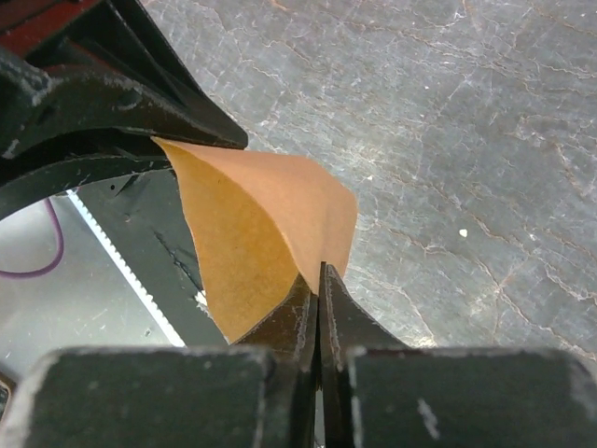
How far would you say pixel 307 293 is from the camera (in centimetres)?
11.1

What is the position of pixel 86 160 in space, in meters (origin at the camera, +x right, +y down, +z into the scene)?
(-0.068, -0.021, 0.134)

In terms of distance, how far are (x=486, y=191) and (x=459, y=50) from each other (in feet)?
0.42

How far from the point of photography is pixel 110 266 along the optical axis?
0.49 meters

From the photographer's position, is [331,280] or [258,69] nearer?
[331,280]

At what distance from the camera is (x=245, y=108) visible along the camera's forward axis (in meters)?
0.43

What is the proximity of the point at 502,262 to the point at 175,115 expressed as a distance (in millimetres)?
297

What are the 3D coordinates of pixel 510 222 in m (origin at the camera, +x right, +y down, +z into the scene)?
(0.182, -0.001, 0.332)

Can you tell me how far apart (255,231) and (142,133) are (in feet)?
0.17

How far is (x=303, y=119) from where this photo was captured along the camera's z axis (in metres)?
0.41

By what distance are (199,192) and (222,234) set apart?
17 mm

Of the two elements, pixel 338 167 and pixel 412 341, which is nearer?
pixel 412 341

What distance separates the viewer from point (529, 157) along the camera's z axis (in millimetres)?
328

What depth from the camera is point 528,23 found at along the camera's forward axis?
1.084 feet

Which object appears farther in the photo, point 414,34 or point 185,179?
point 414,34

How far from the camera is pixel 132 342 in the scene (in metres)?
0.47

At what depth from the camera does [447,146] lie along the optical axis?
353mm
